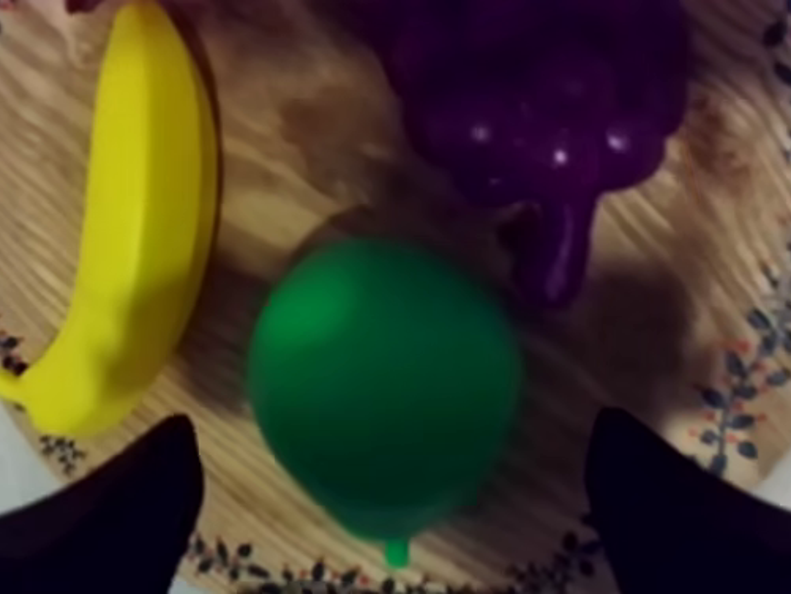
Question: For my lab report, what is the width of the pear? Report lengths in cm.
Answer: 6.0cm.

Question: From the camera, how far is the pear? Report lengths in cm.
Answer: 12.1cm.

